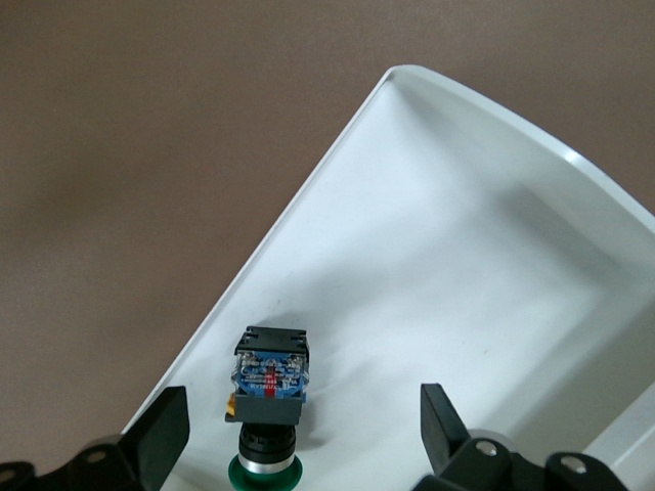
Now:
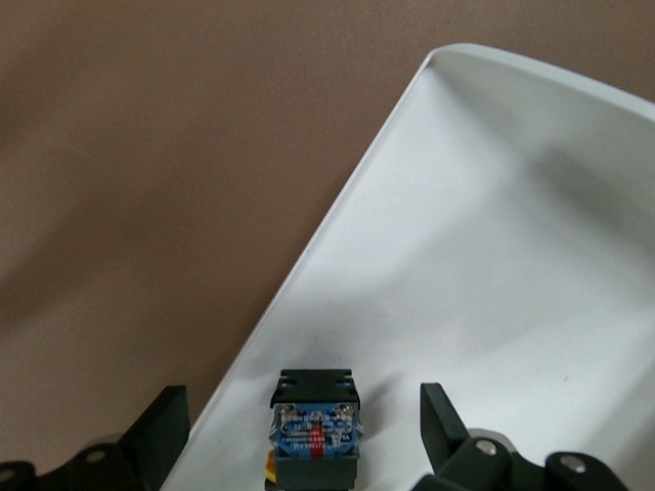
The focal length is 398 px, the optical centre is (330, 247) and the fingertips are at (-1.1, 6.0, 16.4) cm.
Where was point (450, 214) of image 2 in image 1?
[398, 204]
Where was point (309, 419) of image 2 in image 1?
[265, 365]
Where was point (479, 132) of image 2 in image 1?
[427, 138]
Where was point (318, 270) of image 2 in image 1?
[284, 244]
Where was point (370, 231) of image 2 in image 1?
[330, 214]
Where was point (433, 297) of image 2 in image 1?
[379, 273]
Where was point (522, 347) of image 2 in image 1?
[451, 322]
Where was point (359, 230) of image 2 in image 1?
[320, 212]
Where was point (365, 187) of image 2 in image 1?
[328, 177]
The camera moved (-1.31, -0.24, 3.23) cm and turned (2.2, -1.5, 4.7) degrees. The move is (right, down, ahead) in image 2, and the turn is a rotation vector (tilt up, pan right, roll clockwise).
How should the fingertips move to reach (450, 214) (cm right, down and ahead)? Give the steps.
In image 1: (398, 204)
Lens distortion: small
Corrected for the turn = (398, 204) rotated by (-2.2, 1.5, -4.7) degrees = (405, 213)
Shift in x = 405 - 450 = -45 px
Pixels from centre = 405 - 330 = 75 px
Depth = (focal length * move right - pixels from centre * move ahead) / shift = (398 * (-1.31) - 75 * 3.23) / (-45) = (-521.38 - 242.25) / (-45) = -763.63 / (-45) = 17.0 cm
Right of the camera = (x - centre x) * depth / focal length = (450 - 330) * 17.0 / 398 = 5.1 cm
Down from the camera = (y - centre y) * depth / focal length = (214 - 247) * 17.0 / 398 = -1.4 cm
Offset = (right, down, depth) - fingertips = (5.1, -1.4, 17.0) - (-1.1, 6.0, 16.4) = (6.2, -7.4, 0.6) cm
Would the fingertips close on that exact spot? no
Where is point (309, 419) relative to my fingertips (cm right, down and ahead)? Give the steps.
In image 1: (265, 365)
Lens distortion: small
Corrected for the turn = (265, 365) rotated by (-2.2, 1.5, -4.7) degrees = (285, 386)
Shift in y = 386 - 419 = -33 px
Pixels from centre = 386 - 247 = 139 px
Depth = (focal length * move down - pixels from centre * move ahead) / shift = (398 * (-0.24) - 139 * 3.23) / (-33) = (-95.52 - 448.97) / (-33) = -544.49 / (-33) = 16.5 cm
Right of the camera = (x - centre x) * depth / focal length = (309 - 330) * 16.5 / 398 = -0.9 cm
Down from the camera = (y - centre y) * depth / focal length = (419 - 247) * 16.5 / 398 = 7.1 cm
Offset = (right, down, depth) - fingertips = (-0.9, 7.1, 16.5) - (-1.1, 6.0, 16.4) = (0.2, 1.1, 0.1) cm
Would the fingertips close on that exact spot? maybe
